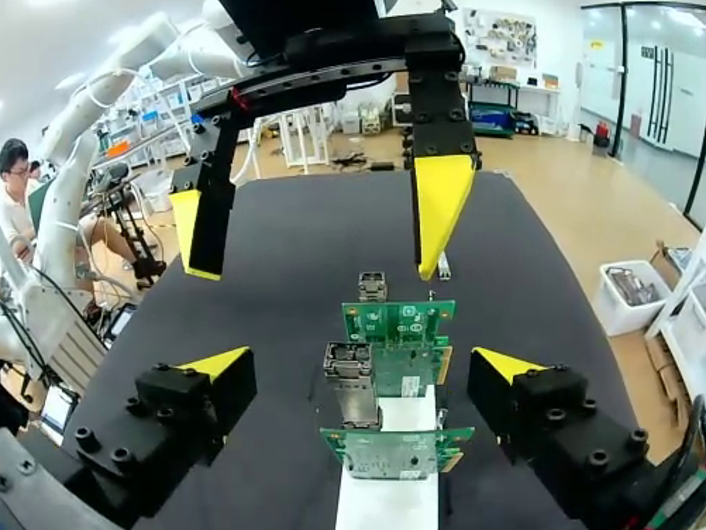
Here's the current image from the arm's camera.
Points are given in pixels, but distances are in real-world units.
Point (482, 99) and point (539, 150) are 99 centimetres apart.
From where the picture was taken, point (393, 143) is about 305 centimetres away.
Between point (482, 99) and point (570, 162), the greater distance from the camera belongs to point (482, 99).
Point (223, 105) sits 13 centimetres from the camera.
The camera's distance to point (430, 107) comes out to 10 centimetres.
